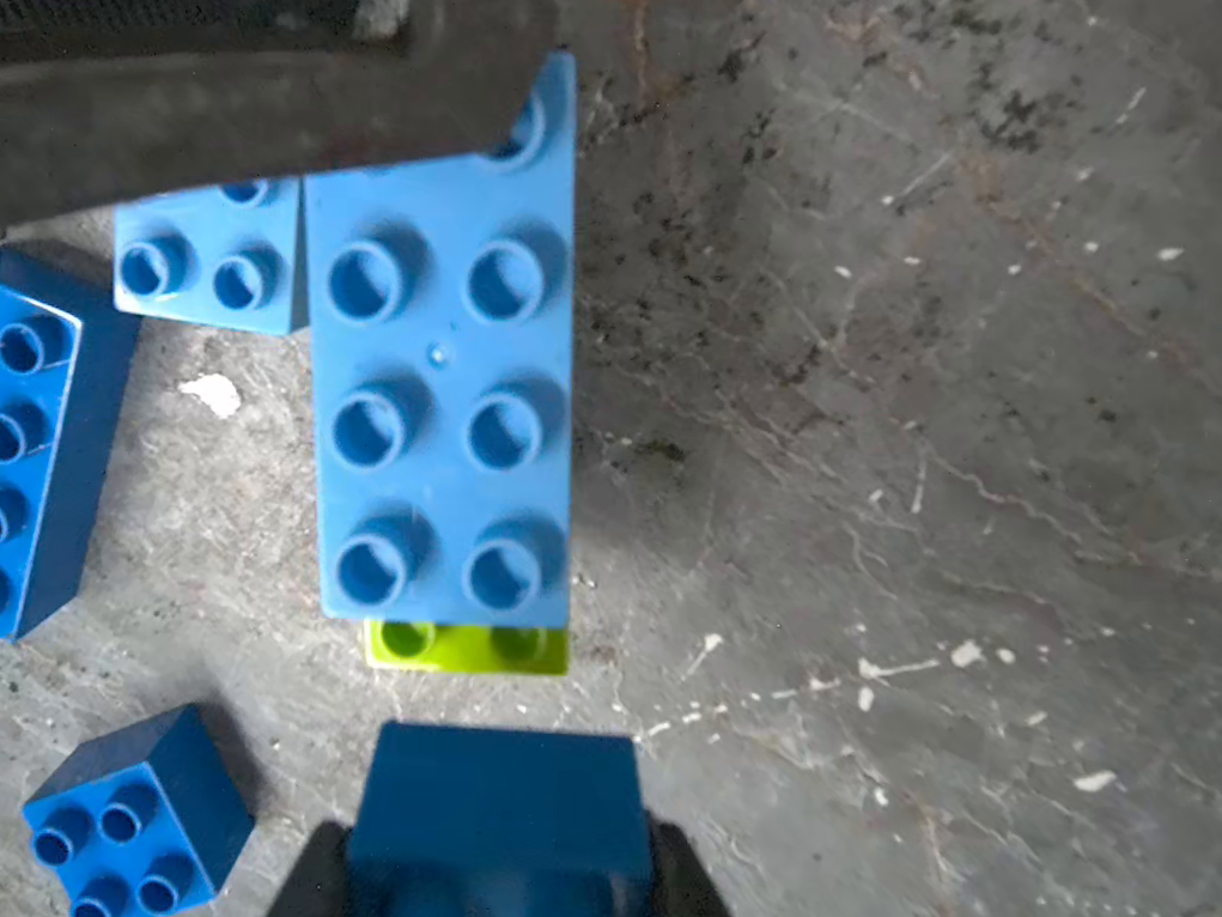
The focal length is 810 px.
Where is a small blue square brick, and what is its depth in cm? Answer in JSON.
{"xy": [141, 825], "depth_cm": 15.8}
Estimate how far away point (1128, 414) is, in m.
0.145
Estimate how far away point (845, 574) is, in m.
0.157
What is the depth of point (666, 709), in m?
0.166
